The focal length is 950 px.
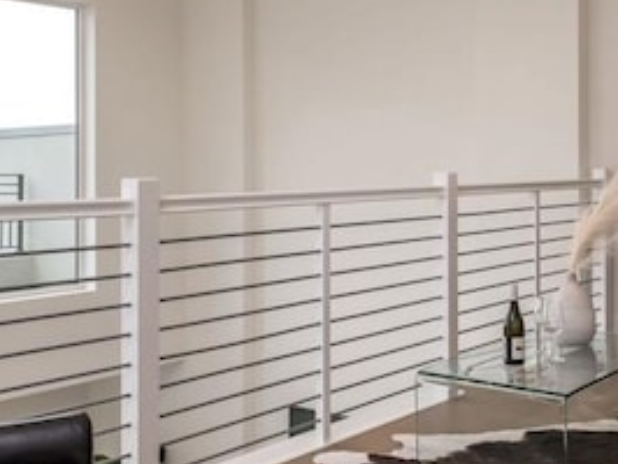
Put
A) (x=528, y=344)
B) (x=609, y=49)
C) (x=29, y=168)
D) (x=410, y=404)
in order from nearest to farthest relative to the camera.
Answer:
(x=528, y=344) < (x=410, y=404) < (x=609, y=49) < (x=29, y=168)

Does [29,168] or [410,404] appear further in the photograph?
[29,168]

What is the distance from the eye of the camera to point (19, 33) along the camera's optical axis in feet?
22.8

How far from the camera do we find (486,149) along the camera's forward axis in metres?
5.99

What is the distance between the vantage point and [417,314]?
258 inches

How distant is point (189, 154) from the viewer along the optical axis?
787cm

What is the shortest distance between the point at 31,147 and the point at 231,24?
1.77 meters

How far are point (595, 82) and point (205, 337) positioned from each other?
3717 mm

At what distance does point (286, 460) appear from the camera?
3569 mm

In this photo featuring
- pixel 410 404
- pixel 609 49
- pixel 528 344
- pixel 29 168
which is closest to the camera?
pixel 528 344

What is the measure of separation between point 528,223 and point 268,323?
246 centimetres

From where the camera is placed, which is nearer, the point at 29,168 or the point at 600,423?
the point at 600,423

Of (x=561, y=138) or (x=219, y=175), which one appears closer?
(x=561, y=138)

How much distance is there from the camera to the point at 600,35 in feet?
18.3

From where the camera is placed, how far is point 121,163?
7.44 metres

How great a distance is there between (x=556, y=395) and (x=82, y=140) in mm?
5178

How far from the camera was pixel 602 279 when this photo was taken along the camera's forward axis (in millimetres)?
5546

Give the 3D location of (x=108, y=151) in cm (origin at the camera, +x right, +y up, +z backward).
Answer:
(-149, 61, -732)

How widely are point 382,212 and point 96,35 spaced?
2.54 m

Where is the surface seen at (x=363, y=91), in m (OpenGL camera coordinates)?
(0.40, 1.02, -6.86)

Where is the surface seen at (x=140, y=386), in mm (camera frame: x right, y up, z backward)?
(-523, -482, -3122)

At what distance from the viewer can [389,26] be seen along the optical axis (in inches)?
263

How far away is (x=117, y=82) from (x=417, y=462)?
15.6 ft
